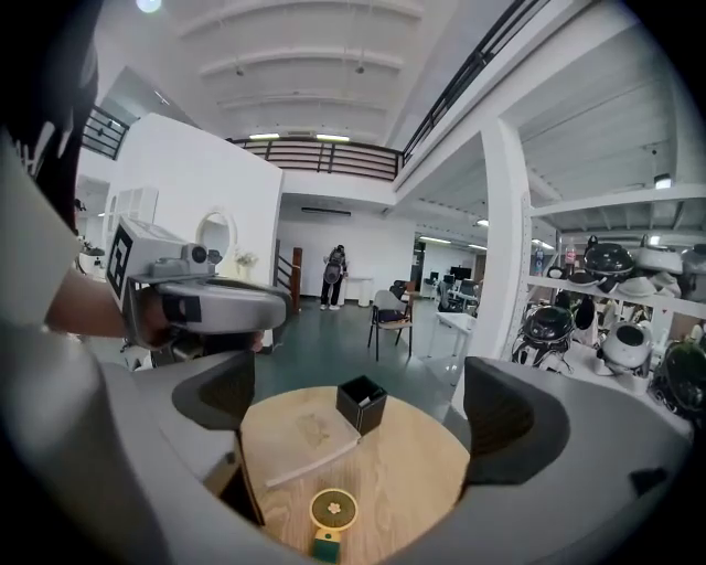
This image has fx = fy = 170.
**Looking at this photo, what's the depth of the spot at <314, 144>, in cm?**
292.4 centimeters.

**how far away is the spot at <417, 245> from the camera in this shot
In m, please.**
5.045 meters.

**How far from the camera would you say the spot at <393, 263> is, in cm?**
446.0 centimeters.

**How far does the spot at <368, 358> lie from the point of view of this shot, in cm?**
198.4 centimeters.

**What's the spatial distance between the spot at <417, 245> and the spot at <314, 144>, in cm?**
395.3 centimeters.

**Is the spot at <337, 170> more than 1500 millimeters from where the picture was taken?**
Yes.

